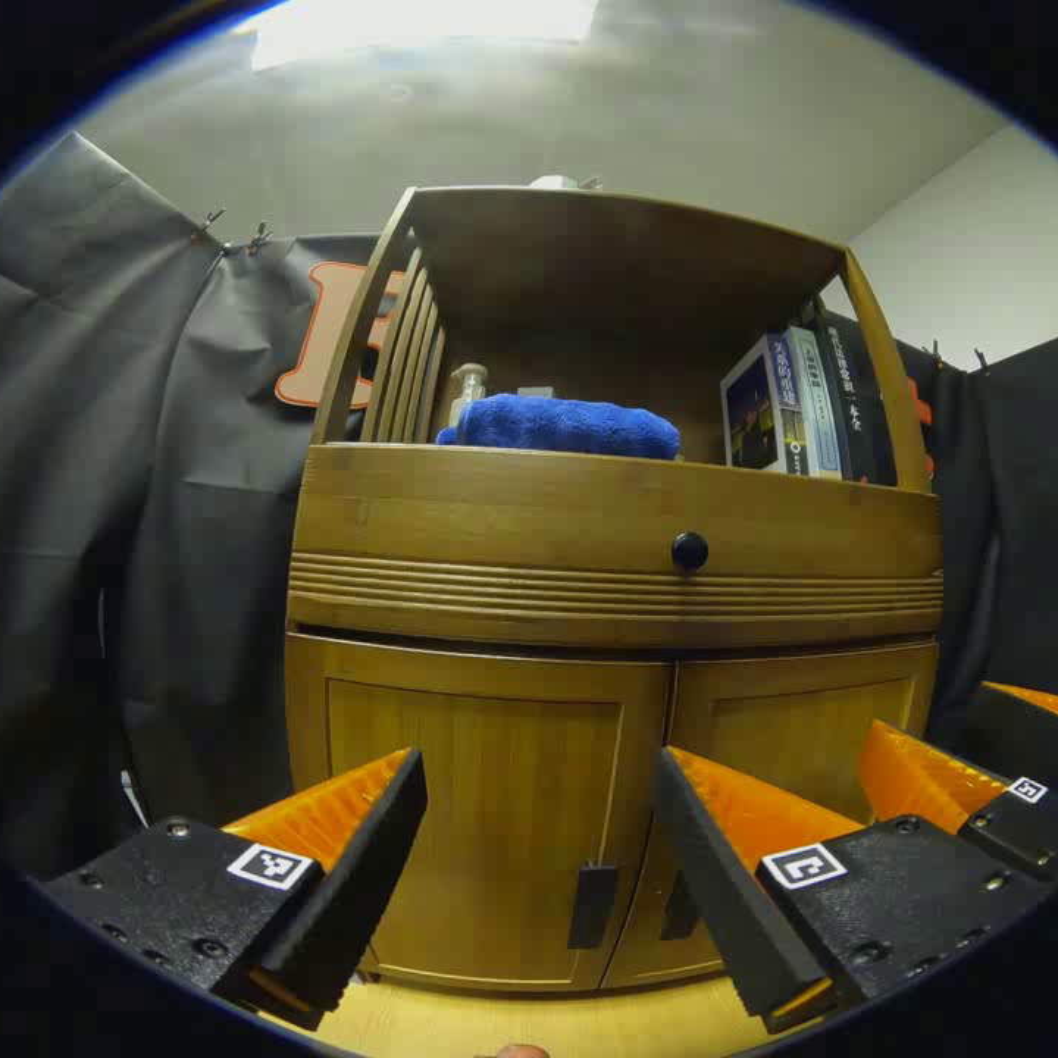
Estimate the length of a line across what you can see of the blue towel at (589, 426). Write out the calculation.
Real size ≈ 17.6 cm
Edges: (460, 418), (677, 432)
Size in the image = √((677 - 460)² + (432 - 418)²) = 217 px
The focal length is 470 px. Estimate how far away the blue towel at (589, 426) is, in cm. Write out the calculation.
Depth = focal length × real size / size in the image = 470 × 17.6 / 217 = 38.1 cm
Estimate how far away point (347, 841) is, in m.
0.080
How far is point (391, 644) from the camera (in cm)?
29.1
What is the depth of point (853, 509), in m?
0.313
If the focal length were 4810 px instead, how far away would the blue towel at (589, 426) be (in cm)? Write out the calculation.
Depth = focal length × real size / size in the image = 4810 × 17.6 / 217 = 390.1 cm
